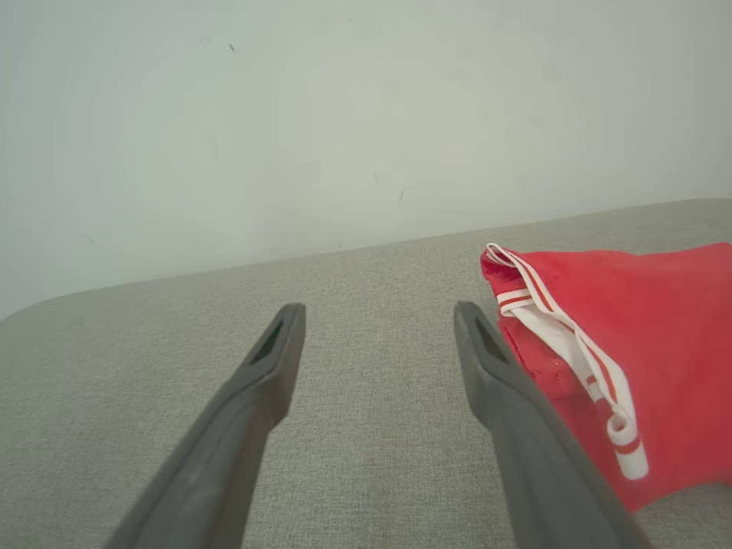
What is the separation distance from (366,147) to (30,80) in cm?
49.0

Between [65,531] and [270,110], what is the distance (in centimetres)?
49.0

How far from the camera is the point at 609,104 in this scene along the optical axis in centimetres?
46.8

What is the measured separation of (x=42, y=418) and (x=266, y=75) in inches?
17.73

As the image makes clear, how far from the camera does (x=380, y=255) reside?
1.346 feet

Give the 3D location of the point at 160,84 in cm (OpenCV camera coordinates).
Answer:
(-28.2, -26.2, 52.4)

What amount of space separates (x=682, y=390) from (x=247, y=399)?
0.175m

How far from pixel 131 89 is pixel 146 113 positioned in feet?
0.114

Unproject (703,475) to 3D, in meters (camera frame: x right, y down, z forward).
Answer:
(0.130, 0.078, 0.132)

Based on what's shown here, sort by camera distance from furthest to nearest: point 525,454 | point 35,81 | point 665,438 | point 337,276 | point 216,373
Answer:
1. point 35,81
2. point 337,276
3. point 216,373
4. point 665,438
5. point 525,454

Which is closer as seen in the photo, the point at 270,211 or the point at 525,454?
the point at 525,454

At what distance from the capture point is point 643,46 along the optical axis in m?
0.426

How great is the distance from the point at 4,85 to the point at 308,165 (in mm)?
455

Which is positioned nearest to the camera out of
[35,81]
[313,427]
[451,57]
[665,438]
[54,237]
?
[665,438]

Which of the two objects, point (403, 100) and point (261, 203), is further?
point (261, 203)

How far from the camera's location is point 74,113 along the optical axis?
562 millimetres

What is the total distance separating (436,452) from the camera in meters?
0.217

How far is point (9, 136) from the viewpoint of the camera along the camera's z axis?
593 millimetres

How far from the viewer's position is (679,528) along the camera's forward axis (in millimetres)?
163

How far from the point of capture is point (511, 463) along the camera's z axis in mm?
68

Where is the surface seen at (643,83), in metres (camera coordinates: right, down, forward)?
(0.358, -0.247, 0.448)

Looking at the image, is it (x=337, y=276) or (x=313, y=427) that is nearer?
(x=313, y=427)

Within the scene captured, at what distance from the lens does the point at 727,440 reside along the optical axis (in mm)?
137
